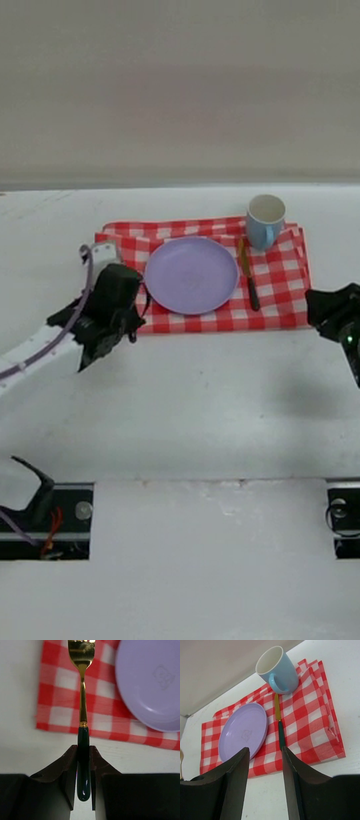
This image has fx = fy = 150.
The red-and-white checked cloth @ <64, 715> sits 0.214 metres from the camera.
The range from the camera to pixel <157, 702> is 0.259 metres.
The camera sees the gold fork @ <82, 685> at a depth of 0.138 metres.
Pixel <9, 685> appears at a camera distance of 0.217 metres.
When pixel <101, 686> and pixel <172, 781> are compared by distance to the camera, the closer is pixel <172, 781>.
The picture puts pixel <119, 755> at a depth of 0.258 metres.
